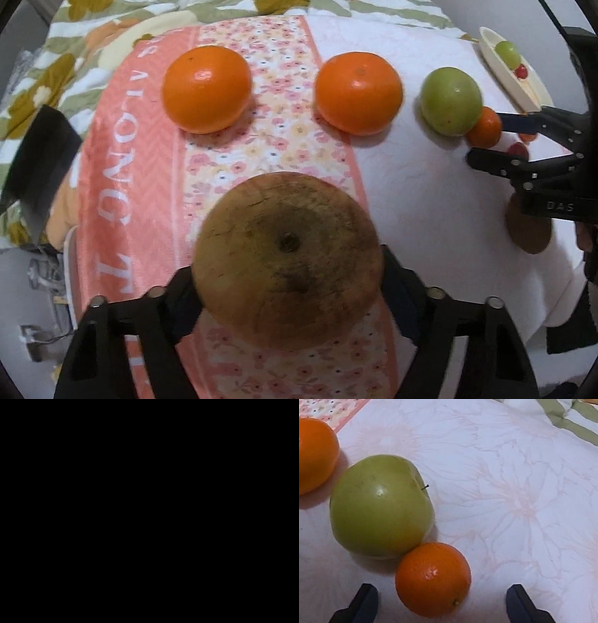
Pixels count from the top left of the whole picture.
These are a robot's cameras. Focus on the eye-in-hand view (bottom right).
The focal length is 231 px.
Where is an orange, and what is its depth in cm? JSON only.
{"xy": [433, 579], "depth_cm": 9.6}
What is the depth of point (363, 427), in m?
0.17
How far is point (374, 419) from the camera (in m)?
0.17
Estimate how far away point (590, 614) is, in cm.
12.1
